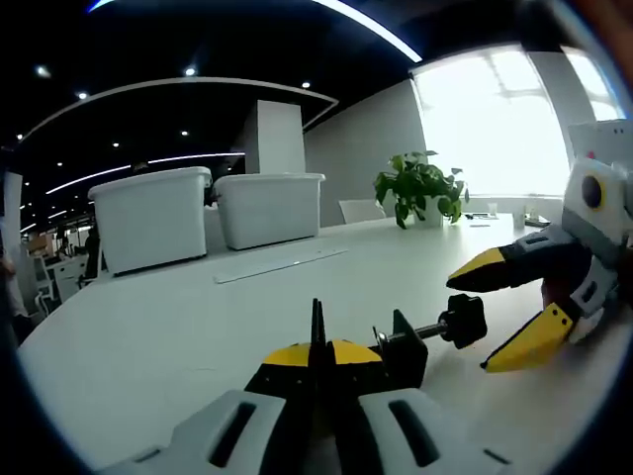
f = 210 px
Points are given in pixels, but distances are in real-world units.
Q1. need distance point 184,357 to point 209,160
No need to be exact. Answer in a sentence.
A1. From point 184,357 to point 209,160 it is 566 centimeters.

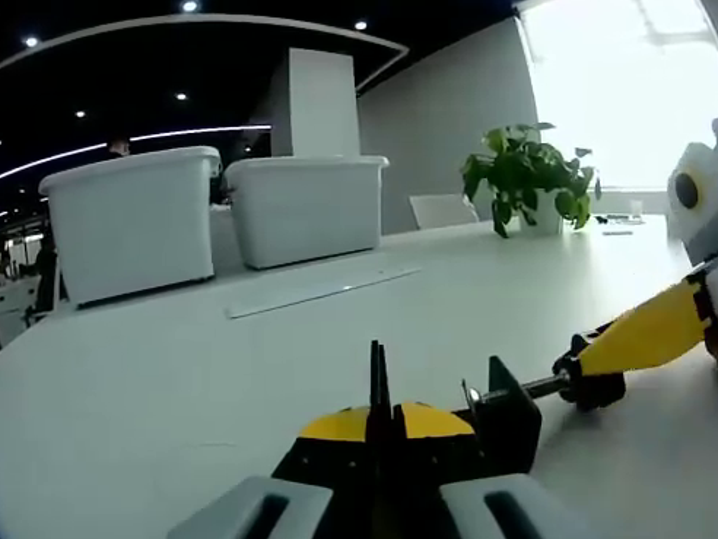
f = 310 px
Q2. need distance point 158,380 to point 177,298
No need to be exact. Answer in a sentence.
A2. From point 158,380 to point 177,298 it is 33 centimeters.

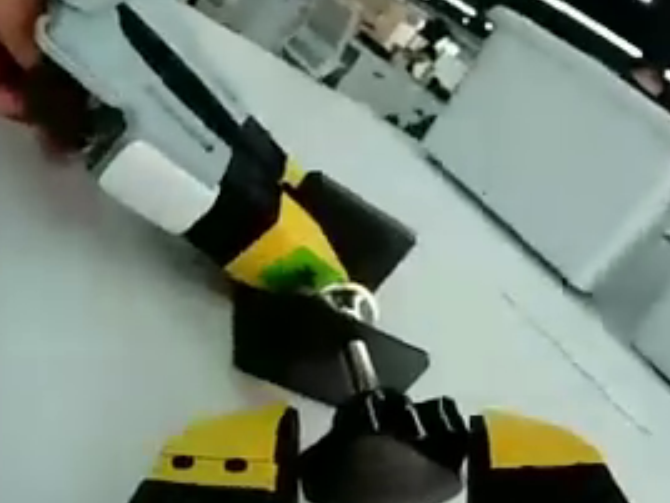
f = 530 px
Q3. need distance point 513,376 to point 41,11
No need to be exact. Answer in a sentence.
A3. From point 513,376 to point 41,11 it is 29 centimeters.

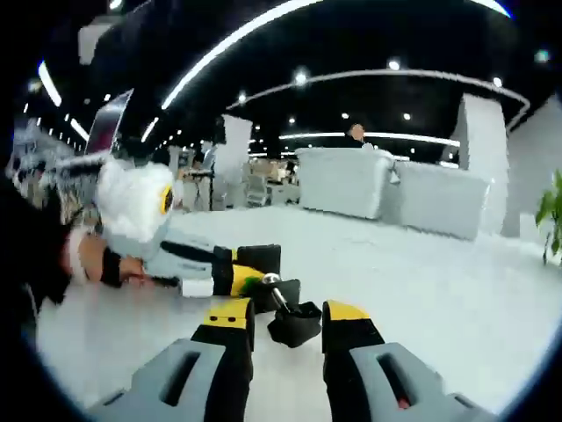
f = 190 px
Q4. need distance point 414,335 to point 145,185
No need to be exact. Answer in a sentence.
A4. From point 414,335 to point 145,185 it is 26 centimeters.

